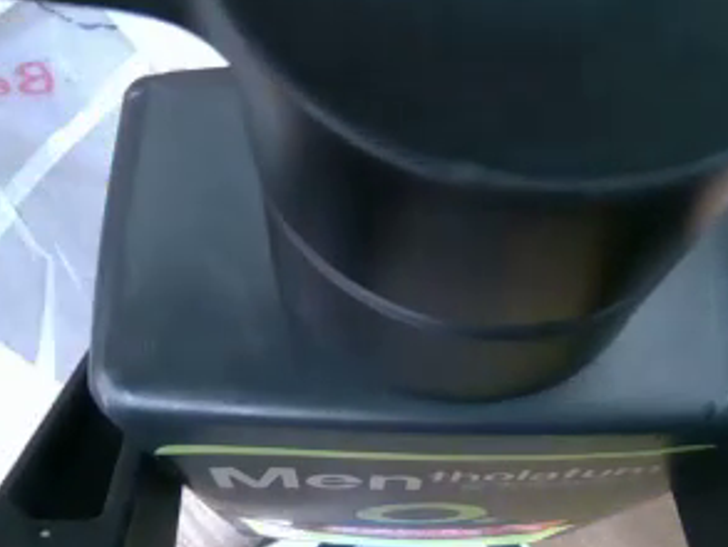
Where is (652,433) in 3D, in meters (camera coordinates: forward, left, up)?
(0.080, -0.028, -0.016)

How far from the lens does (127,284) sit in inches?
3.13

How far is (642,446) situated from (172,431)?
0.05m

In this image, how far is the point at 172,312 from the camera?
0.08 metres

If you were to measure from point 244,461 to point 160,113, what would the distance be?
38 millimetres

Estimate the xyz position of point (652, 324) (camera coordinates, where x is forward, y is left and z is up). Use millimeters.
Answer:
(79, -28, -5)

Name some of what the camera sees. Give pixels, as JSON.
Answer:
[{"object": "black capped box", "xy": [445, 312]}]

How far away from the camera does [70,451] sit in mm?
92

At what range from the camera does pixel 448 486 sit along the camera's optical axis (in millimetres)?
98

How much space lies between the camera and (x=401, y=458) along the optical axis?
87 millimetres

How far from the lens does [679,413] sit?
0.08m

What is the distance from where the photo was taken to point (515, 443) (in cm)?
8.1

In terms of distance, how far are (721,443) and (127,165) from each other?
68 mm

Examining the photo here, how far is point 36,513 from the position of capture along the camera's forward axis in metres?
0.08
